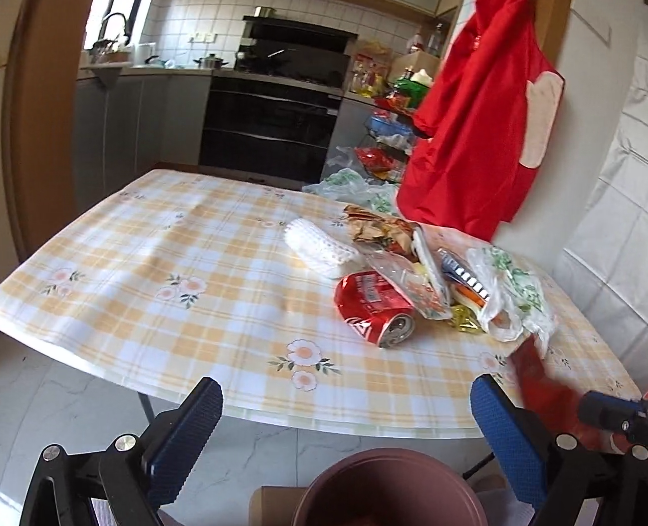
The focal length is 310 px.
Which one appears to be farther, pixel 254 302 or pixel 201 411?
pixel 254 302

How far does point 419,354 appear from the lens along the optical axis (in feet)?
1.209

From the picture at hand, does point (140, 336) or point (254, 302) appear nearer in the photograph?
point (140, 336)

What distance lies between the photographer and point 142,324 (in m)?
0.302

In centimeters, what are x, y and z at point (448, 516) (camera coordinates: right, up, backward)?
(17.8, -36.7, -30.8)

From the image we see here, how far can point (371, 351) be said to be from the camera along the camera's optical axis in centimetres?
35.6

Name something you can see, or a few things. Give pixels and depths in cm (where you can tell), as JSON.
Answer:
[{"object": "oven", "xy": [270, 121], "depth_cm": 192.3}, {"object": "white plastic bag", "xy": [512, 289], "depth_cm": 42.5}, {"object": "white foam net", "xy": [318, 247]}, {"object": "red apron", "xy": [477, 121], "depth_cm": 64.0}, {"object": "brown bin", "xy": [389, 522], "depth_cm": 37.0}, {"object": "checked tablecloth", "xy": [155, 277], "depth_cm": 37.2}]

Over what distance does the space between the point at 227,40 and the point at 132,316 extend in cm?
262.9

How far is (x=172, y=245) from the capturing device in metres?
0.443

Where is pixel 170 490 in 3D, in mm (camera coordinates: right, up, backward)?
(-45, -62, -61)

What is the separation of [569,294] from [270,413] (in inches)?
40.71

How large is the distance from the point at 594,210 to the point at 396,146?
0.980m

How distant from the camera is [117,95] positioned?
116.1 centimetres

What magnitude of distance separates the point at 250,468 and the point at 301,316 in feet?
1.641

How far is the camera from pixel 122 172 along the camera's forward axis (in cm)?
149.8

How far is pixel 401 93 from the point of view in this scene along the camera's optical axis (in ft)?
4.415

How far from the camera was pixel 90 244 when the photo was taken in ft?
1.281

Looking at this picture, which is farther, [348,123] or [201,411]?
[348,123]
